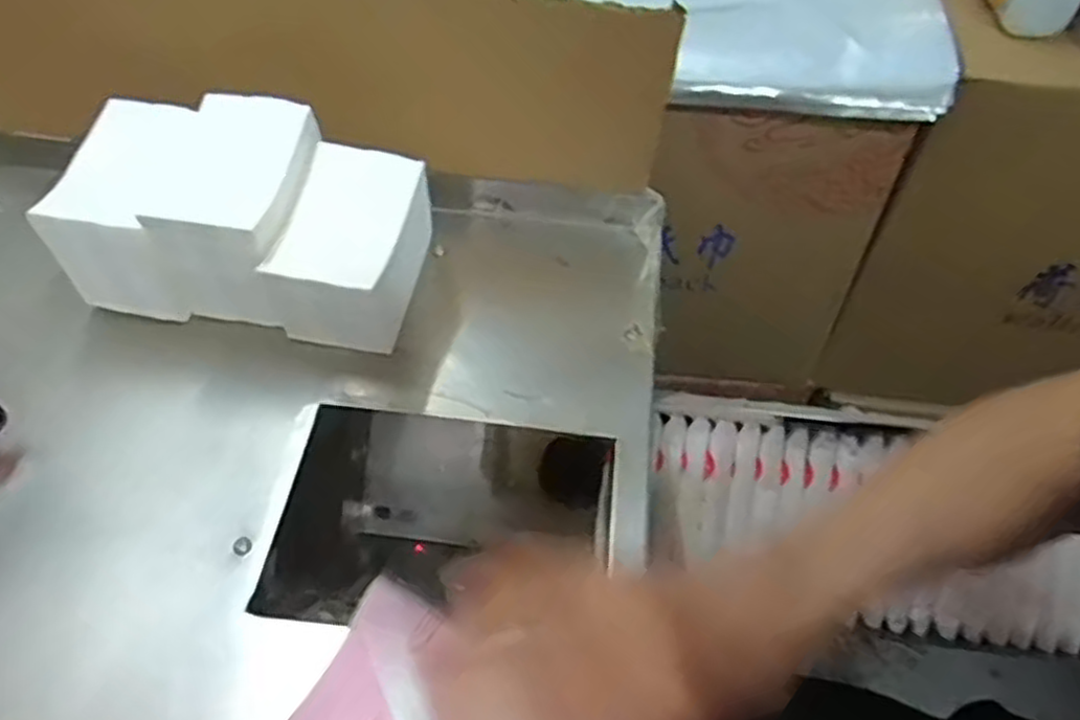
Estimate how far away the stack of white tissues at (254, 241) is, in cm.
46.8
